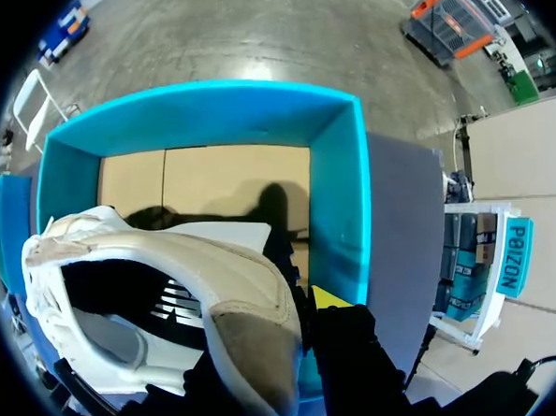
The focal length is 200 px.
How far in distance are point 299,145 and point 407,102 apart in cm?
164.9

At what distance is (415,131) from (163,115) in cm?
170.6

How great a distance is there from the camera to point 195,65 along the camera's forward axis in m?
1.020

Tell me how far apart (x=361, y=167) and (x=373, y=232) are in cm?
19.3

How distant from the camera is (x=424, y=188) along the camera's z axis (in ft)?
1.030

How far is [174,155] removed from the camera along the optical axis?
0.249 m

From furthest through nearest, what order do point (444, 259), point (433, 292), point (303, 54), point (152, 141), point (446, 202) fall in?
point (303, 54) → point (446, 202) → point (444, 259) → point (433, 292) → point (152, 141)

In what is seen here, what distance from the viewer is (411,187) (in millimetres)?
309

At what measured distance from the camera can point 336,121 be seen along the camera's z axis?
0.581ft

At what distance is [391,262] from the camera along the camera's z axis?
298 millimetres

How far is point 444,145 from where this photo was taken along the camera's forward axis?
1285 millimetres

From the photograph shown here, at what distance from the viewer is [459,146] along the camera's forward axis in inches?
52.64

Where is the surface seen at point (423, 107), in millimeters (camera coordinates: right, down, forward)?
(1301, -957, 1263)

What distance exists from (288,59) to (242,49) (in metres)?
0.347

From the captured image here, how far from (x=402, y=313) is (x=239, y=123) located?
43.3 cm

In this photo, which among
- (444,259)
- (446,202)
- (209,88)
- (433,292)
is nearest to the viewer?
(209,88)

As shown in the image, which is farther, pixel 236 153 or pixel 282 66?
pixel 282 66

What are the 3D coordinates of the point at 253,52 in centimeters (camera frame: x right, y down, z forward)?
(-20.5, -110.4, 107.5)

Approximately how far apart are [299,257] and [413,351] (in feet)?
1.384

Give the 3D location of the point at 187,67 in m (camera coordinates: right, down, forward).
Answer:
(-0.655, -0.978, 1.012)

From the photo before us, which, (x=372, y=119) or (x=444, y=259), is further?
(x=372, y=119)

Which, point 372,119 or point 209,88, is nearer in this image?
point 209,88

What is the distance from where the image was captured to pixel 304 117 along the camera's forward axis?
18.2cm
